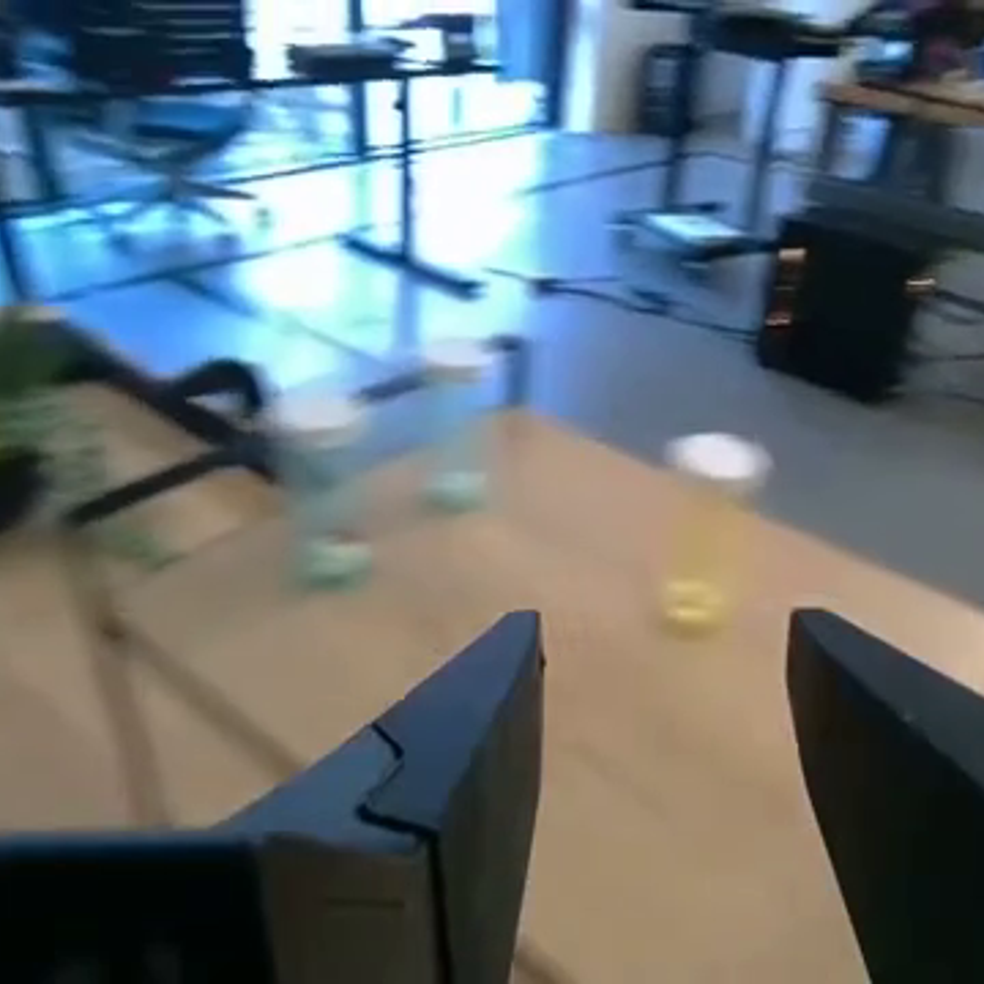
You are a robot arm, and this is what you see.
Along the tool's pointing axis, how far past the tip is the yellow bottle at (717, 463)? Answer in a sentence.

Only counting the approach direction, the yellow bottle at (717, 463) is forward of the fingertip plane by 15.3 centimetres.

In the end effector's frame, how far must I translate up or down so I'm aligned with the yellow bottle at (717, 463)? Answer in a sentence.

The up/down offset of the yellow bottle at (717, 463) from the tool axis, in gripper coordinates, is 2.8 centimetres down.

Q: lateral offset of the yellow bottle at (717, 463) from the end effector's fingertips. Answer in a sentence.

Laterally, the yellow bottle at (717, 463) lies away from the gripper tips by 2.4 centimetres to the right.

